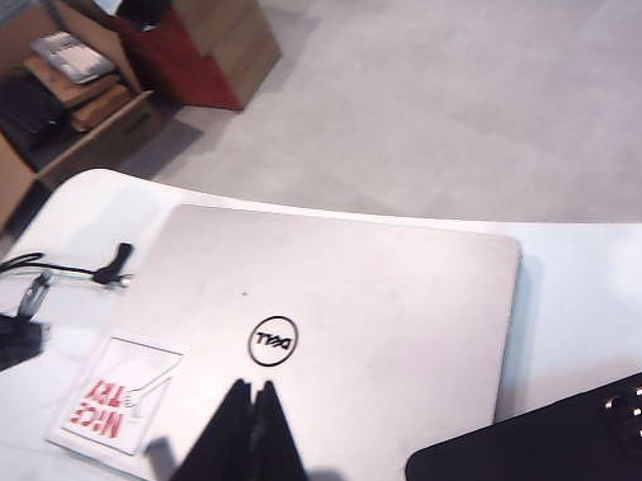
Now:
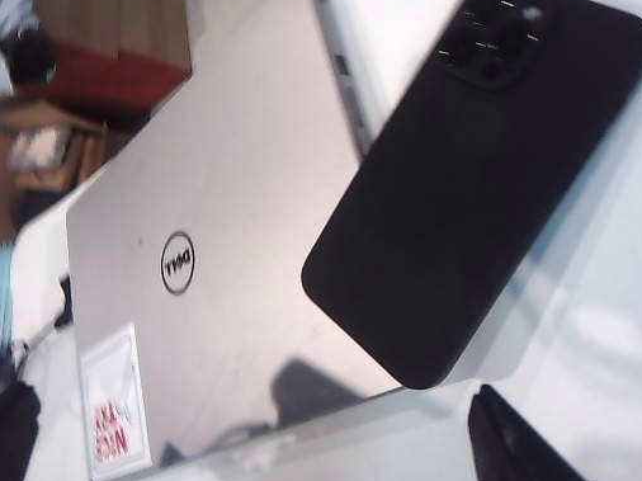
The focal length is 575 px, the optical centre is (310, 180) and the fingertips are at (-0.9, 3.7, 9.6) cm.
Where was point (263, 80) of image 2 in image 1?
[438, 283]
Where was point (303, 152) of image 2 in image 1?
[448, 367]
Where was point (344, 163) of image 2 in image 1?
[481, 405]
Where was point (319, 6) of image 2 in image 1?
[516, 277]
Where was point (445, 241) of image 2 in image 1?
out of view
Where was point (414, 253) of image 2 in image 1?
out of view
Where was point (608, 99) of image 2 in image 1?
out of view
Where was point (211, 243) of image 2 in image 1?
[316, 351]
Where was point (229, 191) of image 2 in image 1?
[358, 330]
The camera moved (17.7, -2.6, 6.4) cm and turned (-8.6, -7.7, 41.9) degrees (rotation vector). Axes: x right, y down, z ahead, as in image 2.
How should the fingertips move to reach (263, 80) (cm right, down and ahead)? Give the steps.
In image 1: (438, 283)
Lens distortion: small
Without the rotation = (438, 283) rotated by (8.6, 7.7, -41.9) degrees = (523, 62)
Disparity in x = 523 − 263 = 260 px
Pixels from centre = 523 − 310 = 213 px
Depth = (focal length × move right − pixels from centre × move ahead) / disparity = (575 × 17.7 − 213 × 6.4) / 260 = (10177.5 − 1363.2) / 260 = 8814.3 / 260 = 33.9 cm
Right of the camera = (x − centre x) × depth / focal length = (263 − 310) × 33.9 / 575 = -2.8 cm
Down from the camera = (y − centre y) × depth / focal length = (80 − 180) × 33.9 / 575 = -5.9 cm
Offset = (right, down, depth) − fingertips = (-2.8, -5.9, 33.9) − (-0.9, 3.7, 9.6) = (-1.9, -9.6, 24.3) cm
Between the fingers? no
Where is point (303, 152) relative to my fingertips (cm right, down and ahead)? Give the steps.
In image 1: (448, 367)
Lens distortion: small
Without the rotation = (448, 367) rotated by (8.6, 7.7, -41.9) degrees = (586, 120)
Disparity in x = 586 − 303 = 283 px
Pixels from centre = 586 − 310 = 276 px
Depth = (focal length × move right − pixels from centre × move ahead) / disparity = (575 × 17.7 − 276 × 6.4) / 283 = (10177.5 − 1766.4) / 283 = 8411.1 / 283 = 29.7 cm
Right of the camera = (x − centre x) × depth / focal length = (303 − 310) × 29.7 / 575 = -0.4 cm
Down from the camera = (y − centre y) × depth / focal length = (152 − 180) × 29.7 / 575 = -1.4 cm
Offset = (right, down, depth) − fingertips = (-0.4, -1.4, 29.7) − (-0.9, 3.7, 9.6) = (0.5, -5.1, 20.1) cm
Between the fingers? no
